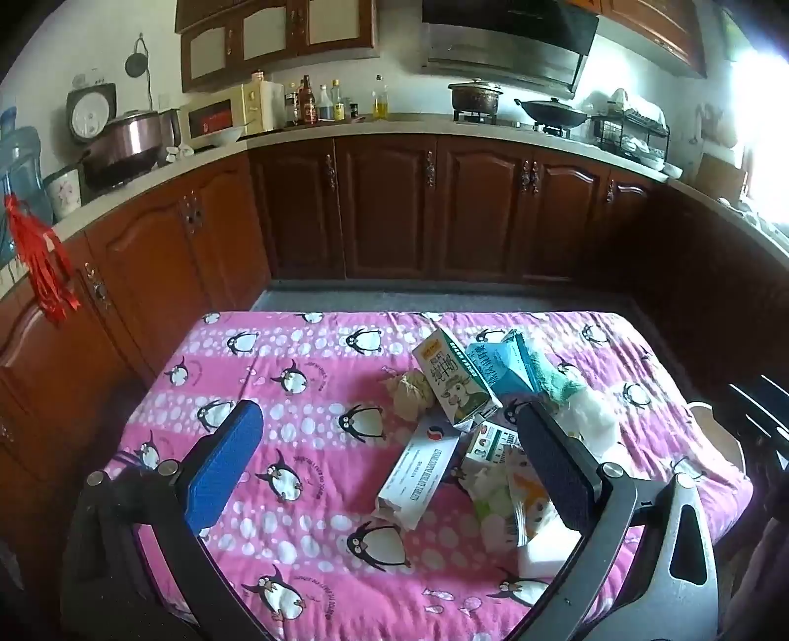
Determine whether the small box at (467,399) is wider than 80 mm. (Y/N)
N.
